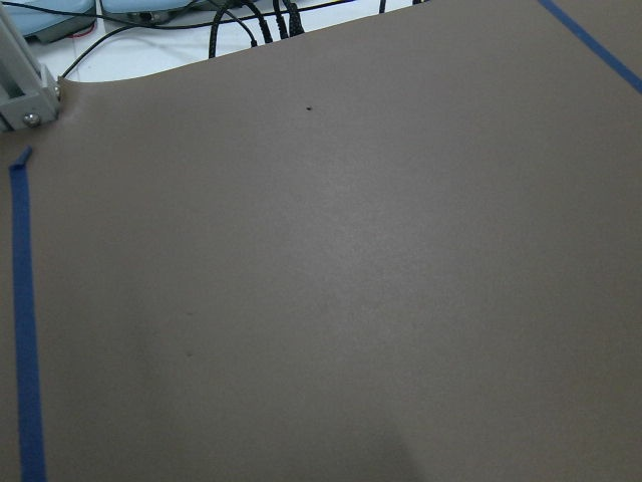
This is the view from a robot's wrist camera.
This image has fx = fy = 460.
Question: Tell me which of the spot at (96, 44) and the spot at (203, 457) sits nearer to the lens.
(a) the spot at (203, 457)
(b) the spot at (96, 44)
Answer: (a)

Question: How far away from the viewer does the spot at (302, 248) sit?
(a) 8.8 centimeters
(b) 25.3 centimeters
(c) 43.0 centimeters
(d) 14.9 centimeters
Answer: (b)

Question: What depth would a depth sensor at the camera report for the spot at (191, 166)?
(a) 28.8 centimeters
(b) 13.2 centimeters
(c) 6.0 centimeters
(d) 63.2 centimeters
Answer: (a)

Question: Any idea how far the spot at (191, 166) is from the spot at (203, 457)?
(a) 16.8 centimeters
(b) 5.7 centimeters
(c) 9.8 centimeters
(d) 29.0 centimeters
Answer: (a)

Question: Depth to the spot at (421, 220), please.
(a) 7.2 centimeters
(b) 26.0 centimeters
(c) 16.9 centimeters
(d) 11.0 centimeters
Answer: (b)

